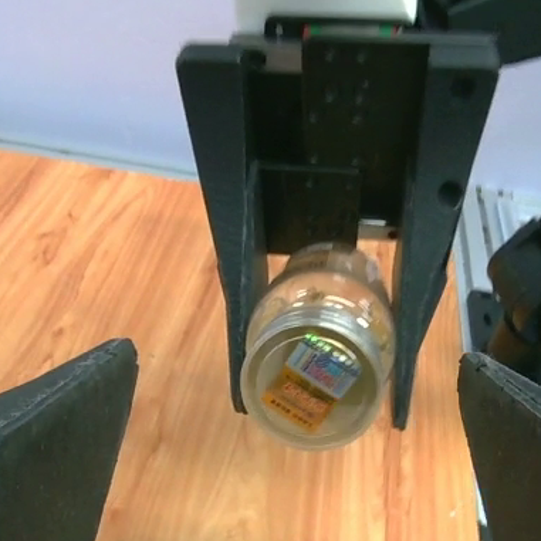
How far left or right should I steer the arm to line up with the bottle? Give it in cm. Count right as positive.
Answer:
0.7
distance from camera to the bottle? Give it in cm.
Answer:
14.9
